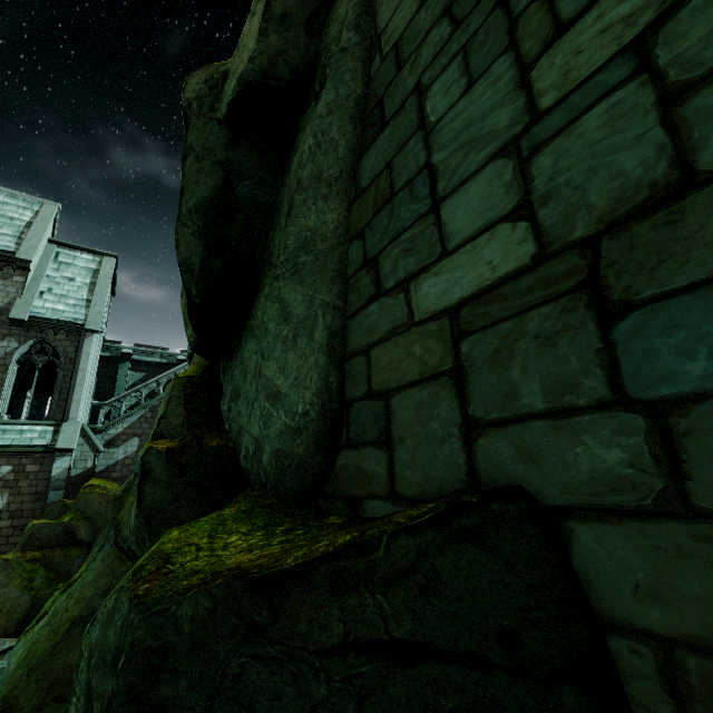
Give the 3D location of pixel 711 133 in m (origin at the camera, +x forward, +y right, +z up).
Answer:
(1.46, 1.46, 0.92)

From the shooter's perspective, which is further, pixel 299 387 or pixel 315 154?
pixel 315 154

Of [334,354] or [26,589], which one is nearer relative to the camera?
[334,354]

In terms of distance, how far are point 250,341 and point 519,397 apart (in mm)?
3905

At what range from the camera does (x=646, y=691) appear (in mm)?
1395

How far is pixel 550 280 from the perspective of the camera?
1.95 meters

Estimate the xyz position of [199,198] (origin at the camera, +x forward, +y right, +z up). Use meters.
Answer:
(5.44, -2.39, 2.40)

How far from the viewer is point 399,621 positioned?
1746 millimetres

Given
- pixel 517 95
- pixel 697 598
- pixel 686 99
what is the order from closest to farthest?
pixel 697 598 → pixel 686 99 → pixel 517 95

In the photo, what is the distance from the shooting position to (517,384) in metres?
2.02

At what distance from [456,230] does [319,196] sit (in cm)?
233

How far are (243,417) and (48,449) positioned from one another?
60.9 feet

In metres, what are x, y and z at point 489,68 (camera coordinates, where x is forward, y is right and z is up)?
(2.54, 0.95, 2.05)

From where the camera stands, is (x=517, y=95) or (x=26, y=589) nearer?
(x=517, y=95)

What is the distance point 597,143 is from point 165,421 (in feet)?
26.1

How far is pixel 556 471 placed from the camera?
179 centimetres

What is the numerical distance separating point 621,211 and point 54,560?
750 inches

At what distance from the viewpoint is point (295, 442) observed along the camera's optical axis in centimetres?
383

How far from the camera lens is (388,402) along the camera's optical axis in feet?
9.73

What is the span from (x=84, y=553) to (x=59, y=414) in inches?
304

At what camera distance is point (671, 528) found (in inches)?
55.1

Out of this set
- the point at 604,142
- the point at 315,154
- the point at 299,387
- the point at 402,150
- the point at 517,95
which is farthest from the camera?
the point at 315,154

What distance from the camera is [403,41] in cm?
354
